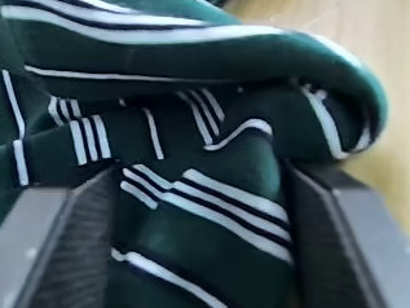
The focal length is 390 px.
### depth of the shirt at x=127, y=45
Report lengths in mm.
96

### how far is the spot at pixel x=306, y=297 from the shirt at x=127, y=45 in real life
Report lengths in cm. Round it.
7

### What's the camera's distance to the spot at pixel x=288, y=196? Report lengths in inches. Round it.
4

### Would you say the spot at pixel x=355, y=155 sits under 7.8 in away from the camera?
yes

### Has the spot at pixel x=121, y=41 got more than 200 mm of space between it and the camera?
no

